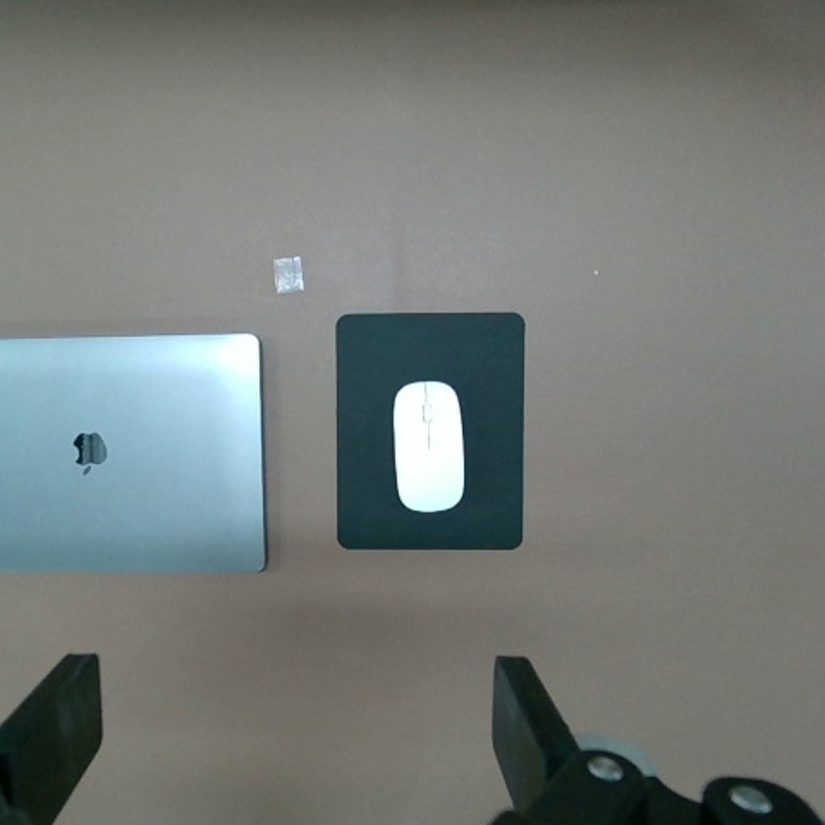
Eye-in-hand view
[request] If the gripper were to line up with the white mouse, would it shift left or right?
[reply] Right.
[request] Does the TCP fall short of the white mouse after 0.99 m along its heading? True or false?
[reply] False.
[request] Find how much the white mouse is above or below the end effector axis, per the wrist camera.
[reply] Up: 0.010 m.
